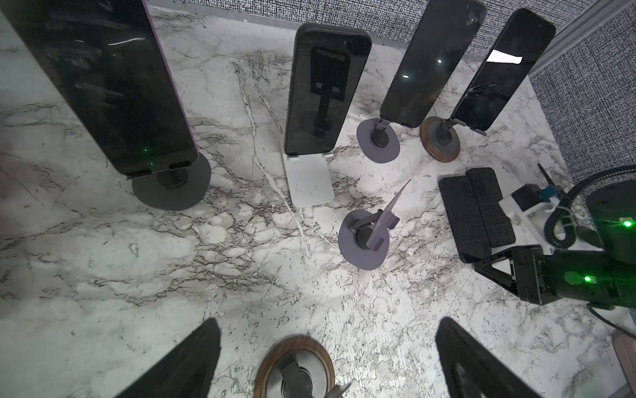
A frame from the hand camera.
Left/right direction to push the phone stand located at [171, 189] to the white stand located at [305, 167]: right.
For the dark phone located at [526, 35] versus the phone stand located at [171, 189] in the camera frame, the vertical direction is up.
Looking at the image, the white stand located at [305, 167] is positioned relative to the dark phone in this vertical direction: down.
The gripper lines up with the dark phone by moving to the right.
